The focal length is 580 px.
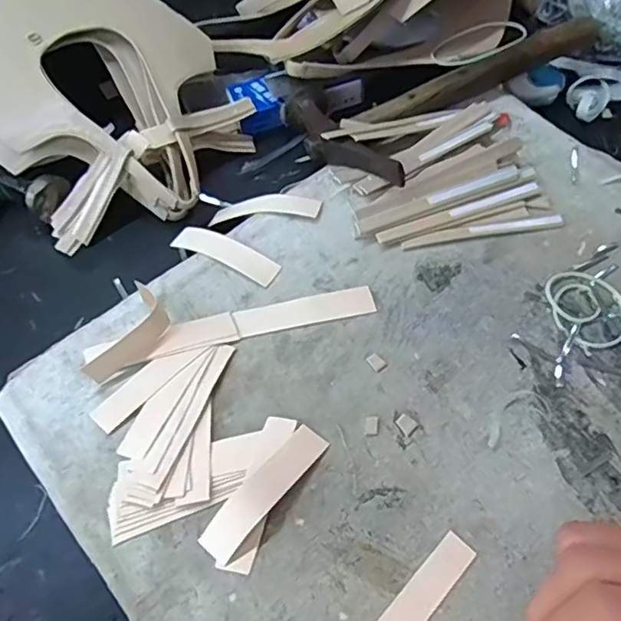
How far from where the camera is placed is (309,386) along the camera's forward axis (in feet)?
1.082

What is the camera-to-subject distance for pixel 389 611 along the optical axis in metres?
0.269

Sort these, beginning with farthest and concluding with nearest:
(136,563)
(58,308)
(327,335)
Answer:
(58,308), (327,335), (136,563)

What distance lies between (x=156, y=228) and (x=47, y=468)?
0.189 metres

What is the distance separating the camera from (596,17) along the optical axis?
0.438 meters

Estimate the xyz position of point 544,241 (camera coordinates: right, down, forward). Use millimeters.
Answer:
(149, -44, 371)

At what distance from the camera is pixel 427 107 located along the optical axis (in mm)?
426

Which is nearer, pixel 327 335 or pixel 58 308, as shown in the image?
pixel 327 335

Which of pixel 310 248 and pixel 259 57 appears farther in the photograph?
pixel 259 57

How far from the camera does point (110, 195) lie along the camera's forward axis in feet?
1.382

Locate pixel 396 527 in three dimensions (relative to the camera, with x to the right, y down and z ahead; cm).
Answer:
(4.3, 10.7, 28.8)

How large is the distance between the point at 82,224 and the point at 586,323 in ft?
1.129

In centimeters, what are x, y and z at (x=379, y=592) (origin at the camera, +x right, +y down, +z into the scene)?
(3.3, 13.2, 27.4)

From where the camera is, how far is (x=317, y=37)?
1.540 feet

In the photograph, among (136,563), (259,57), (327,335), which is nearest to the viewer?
(136,563)

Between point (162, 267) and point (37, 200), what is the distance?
0.109 meters

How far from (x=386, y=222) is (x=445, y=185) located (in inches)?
1.85

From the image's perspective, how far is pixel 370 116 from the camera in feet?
1.362

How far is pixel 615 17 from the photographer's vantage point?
0.428 m

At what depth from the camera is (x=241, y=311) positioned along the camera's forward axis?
357mm

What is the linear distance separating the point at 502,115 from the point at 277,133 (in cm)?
17.1

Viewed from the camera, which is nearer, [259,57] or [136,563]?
[136,563]

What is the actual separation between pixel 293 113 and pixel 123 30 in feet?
0.476
